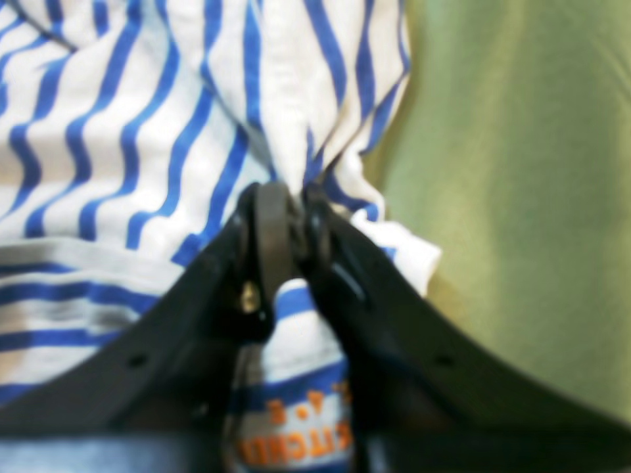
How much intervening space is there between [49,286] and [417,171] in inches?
5.06

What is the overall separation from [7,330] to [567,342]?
174mm

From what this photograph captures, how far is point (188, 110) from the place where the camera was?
0.13 m

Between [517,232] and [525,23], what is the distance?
0.08m

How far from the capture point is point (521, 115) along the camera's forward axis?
13.1 centimetres

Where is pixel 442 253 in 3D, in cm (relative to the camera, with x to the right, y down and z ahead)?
(4.1, 0.6, 12.2)

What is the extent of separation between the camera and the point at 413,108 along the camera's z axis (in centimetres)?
13.4

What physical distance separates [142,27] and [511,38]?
0.14m

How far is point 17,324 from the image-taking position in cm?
10.9

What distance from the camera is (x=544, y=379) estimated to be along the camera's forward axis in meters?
0.11

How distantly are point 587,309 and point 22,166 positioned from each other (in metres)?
0.20

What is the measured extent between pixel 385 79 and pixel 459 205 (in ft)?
0.16

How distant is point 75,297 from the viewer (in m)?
0.11

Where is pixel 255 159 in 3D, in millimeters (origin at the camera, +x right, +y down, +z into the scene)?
(-21, -27, 124)

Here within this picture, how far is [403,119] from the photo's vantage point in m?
0.13

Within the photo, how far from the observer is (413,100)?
5.32 inches

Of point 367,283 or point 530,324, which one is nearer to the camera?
point 367,283

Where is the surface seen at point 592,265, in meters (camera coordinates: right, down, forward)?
(0.086, 0.009, 0.117)

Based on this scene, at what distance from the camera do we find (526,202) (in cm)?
12.4

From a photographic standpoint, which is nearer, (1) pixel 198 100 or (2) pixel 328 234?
(2) pixel 328 234
